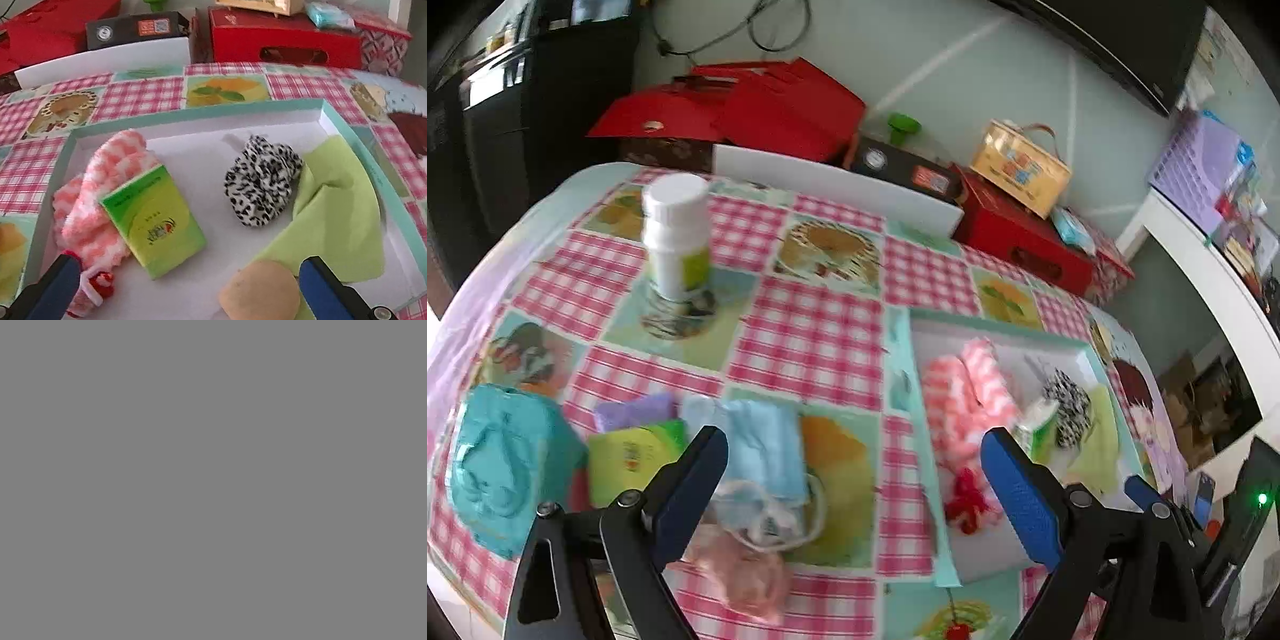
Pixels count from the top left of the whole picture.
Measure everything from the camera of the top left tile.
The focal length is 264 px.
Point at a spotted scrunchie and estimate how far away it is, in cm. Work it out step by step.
Position in the image: (261, 190)
Edge pixels: (233, 163), (289, 200)
Apparent size = sqrt((289 - 233)^2 + (200 - 163)^2) = 67 px
Real size ≈ 5.3 cm
Depth = focal length * real size / apparent size = 264 * 5.3 / 67 = 20.9 cm
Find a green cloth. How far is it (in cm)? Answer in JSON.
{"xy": [336, 216], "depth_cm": 18.1}
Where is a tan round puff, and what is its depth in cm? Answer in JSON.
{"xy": [259, 300], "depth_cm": 14.2}
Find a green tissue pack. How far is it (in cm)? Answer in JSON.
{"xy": [153, 224], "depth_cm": 16.2}
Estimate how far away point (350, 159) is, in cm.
20.5
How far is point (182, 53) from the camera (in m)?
0.448
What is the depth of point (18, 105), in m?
0.405
